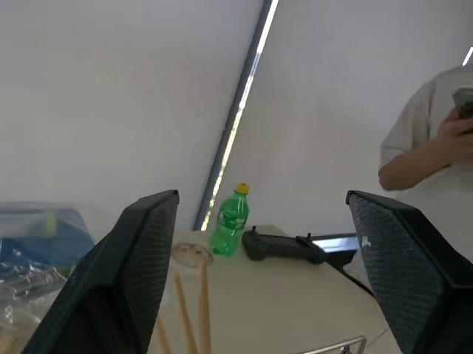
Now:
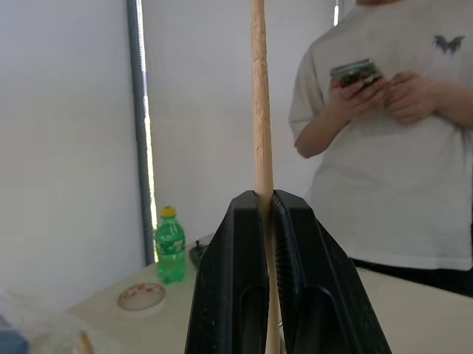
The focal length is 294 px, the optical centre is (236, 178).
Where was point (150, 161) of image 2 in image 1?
[231, 139]
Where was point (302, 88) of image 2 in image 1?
[409, 117]
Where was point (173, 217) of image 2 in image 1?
[244, 195]
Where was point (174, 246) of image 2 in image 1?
[235, 222]
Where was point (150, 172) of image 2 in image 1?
[228, 148]
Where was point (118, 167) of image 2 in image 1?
[203, 134]
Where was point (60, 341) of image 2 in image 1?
hidden
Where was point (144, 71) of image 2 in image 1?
[259, 53]
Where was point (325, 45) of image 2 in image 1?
[453, 79]
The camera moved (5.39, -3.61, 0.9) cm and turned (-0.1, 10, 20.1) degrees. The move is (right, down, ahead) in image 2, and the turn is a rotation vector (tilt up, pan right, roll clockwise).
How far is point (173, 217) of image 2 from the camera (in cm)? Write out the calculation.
Same point in image 1: (244, 195)
Lens distortion: small
Without the rotation = (244, 195) rotated by (0.1, -10, -20.1) degrees = (199, 200)
Parallax in x = 199 - 173 = 26 px
Pixels from centre = 199 - 236 = -37 px
Depth = (focal length × move right - pixels from centre × move ahead) / parallax = (294 × 5.39 - (-37) × 0.9) / 26 = (1584.66 - (-33.3)) / 26 = 1617.96 / 26 = 62.2 cm
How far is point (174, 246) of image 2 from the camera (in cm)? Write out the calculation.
Same point in image 1: (235, 222)
Lens distortion: small
Without the rotation = (235, 222) rotated by (0.1, -10, -20.1) degrees = (200, 229)
Parallax in x = 200 - 174 = 26 px
Pixels from centre = 200 - 236 = -36 px
Depth = (focal length × move right - pixels from centre × move ahead) / parallax = (294 × 5.39 - (-36) × 0.9) / 26 = (1584.66 - (-32.4)) / 26 = 1617.06 / 26 = 62.2 cm
